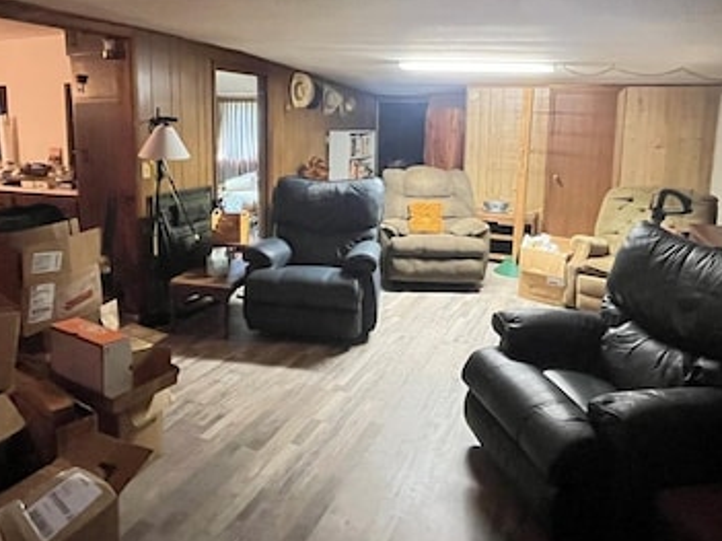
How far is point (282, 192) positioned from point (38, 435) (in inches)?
103

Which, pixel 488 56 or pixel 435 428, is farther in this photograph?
pixel 488 56

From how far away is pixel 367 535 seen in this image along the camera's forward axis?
2160 millimetres

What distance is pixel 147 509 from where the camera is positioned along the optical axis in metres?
2.26

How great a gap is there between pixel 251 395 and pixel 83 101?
92.2 inches

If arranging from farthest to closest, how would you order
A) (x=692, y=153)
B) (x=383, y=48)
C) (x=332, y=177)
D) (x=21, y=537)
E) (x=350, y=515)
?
1. (x=332, y=177)
2. (x=692, y=153)
3. (x=383, y=48)
4. (x=350, y=515)
5. (x=21, y=537)

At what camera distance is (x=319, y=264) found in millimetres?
4207

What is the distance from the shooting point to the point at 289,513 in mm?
2259

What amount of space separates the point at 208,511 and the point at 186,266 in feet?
6.92

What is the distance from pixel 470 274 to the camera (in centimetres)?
492

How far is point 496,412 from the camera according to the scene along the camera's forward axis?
236 centimetres

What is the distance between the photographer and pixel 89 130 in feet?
12.2

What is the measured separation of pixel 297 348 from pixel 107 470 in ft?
5.69

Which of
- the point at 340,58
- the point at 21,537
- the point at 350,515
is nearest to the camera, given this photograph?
the point at 21,537

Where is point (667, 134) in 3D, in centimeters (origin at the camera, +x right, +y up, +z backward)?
(282, 128, -500)

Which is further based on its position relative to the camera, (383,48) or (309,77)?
(309,77)

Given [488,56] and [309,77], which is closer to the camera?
[488,56]

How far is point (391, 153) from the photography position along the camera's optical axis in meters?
7.42

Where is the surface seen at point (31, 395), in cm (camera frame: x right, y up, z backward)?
(-122, -44, -211)

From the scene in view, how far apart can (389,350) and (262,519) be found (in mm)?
1631

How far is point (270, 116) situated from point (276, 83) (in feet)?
1.06

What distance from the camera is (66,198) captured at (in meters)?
4.35

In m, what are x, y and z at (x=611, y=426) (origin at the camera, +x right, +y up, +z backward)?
(0.80, -0.48, -1.87)
